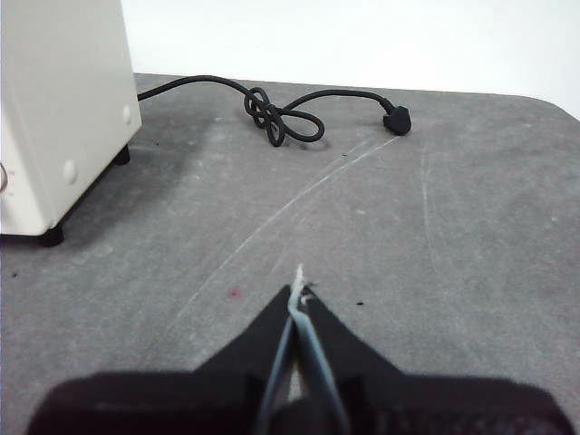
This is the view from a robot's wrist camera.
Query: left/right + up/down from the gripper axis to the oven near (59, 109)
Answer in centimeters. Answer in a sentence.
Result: The sideways and vertical offset from the gripper's axis to the oven near (59, 109) is 16.5 cm to the left and 3.9 cm up.
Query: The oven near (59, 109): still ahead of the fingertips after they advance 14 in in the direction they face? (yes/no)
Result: no
